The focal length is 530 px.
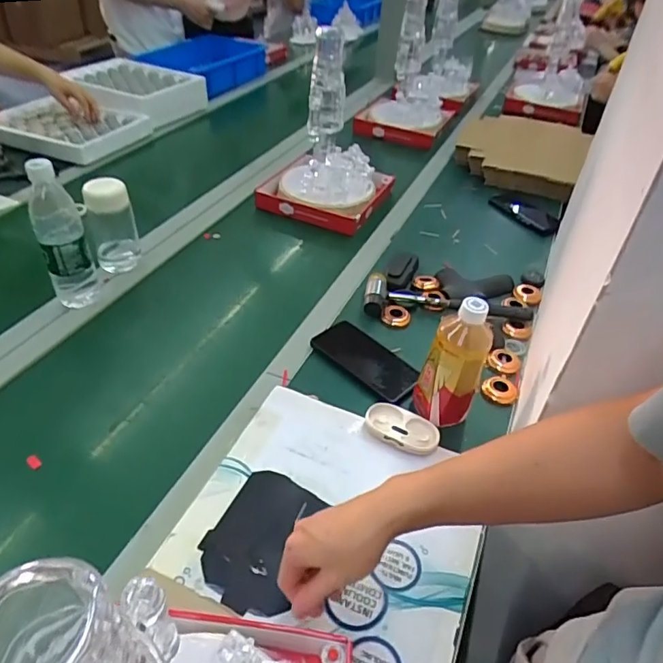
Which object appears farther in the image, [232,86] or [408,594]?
[232,86]

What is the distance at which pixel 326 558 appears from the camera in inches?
17.02

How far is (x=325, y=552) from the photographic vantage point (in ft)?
1.416

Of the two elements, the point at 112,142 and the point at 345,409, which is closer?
the point at 345,409

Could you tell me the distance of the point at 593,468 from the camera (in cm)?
39.0

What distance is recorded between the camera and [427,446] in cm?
65.8

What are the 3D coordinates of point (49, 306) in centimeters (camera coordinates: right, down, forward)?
(-43.3, -3.8, 81.4)

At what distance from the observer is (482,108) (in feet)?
5.311

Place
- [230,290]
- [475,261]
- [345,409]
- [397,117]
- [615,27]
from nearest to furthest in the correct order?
[345,409]
[475,261]
[230,290]
[397,117]
[615,27]

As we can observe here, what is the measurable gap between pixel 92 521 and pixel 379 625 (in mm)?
543

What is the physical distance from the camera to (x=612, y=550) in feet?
1.938

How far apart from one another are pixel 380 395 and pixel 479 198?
65.0 centimetres

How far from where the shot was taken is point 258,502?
1.984 feet

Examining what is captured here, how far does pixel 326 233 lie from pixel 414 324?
32.4cm

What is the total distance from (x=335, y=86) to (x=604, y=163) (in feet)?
1.722

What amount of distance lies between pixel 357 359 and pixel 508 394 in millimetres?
216

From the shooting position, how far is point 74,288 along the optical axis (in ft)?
2.731

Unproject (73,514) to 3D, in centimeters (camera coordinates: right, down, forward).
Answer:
(-39.8, 28.2, 81.9)

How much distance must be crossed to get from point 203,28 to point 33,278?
125.4 centimetres

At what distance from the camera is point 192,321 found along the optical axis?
1.108 m

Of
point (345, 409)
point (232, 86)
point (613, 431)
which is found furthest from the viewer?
point (232, 86)

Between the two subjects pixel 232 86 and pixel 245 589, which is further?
pixel 232 86

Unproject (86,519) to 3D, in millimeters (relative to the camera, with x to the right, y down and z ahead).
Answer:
(-387, 298, 840)
